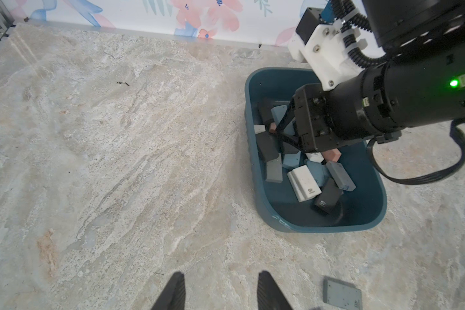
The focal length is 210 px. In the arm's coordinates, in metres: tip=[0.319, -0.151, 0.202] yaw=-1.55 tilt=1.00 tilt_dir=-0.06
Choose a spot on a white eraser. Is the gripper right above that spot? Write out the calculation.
White eraser: pixel (319, 159)
Going straight down, the gripper lands at: (204, 286)
Gap right in the image: about 0.169 m
Gap up in the image: about 0.160 m
Image right, in the arm's axes = (cos(yaw), sin(yaw)) = (cos(-1.55), sin(-1.55)) = (0.021, -1.000)
Image up, in the arm's axes = (-sin(yaw), cos(yaw)) = (1.000, 0.021)
Move = gap right * image right + gap up * image up = 0.169 * (0.021, -1.000) + 0.160 * (1.000, 0.021) = (0.164, -0.166) m
Goal = tip + move = (0.319, -0.151) + (0.164, -0.166) = (0.483, -0.317) m
Distance to move = sqrt(0.164^2 + (-0.166)^2) = 0.233 m
Lined up (within 0.02 m)? 0.233 >= 0.02, so no
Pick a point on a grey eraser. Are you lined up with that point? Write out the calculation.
Grey eraser: pixel (342, 179)
Going straight down, the gripper lands at: (204, 286)
Gap right in the image: about 0.189 m
Gap up in the image: about 0.122 m
Image right, in the arm's axes = (cos(yaw), sin(yaw)) = (cos(-1.55), sin(-1.55)) = (0.021, -1.000)
Image up, in the arm's axes = (-sin(yaw), cos(yaw)) = (1.000, 0.021)
Move = gap right * image right + gap up * image up = 0.189 * (0.021, -1.000) + 0.122 * (1.000, 0.021) = (0.126, -0.186) m
Goal = tip + move = (0.319, -0.151) + (0.126, -0.186) = (0.445, -0.337) m
Distance to move = sqrt(0.126^2 + (-0.186)^2) = 0.225 m
Lined up (within 0.02 m)? 0.225 >= 0.02, so no
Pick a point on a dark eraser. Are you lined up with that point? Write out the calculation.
Dark eraser: pixel (266, 146)
Going straight down, the gripper lands at: (204, 286)
Gap right in the image: about 0.087 m
Gap up in the image: about 0.174 m
Image right, in the arm's axes = (cos(yaw), sin(yaw)) = (cos(-1.55), sin(-1.55)) = (0.021, -1.000)
Image up, in the arm's axes = (-sin(yaw), cos(yaw)) = (1.000, 0.021)
Move = gap right * image right + gap up * image up = 0.087 * (0.021, -1.000) + 0.174 * (1.000, 0.021) = (0.176, -0.083) m
Goal = tip + move = (0.319, -0.151) + (0.176, -0.083) = (0.495, -0.234) m
Distance to move = sqrt(0.176^2 + (-0.083)^2) = 0.195 m
Lined up (within 0.02 m)? 0.195 >= 0.02, so no
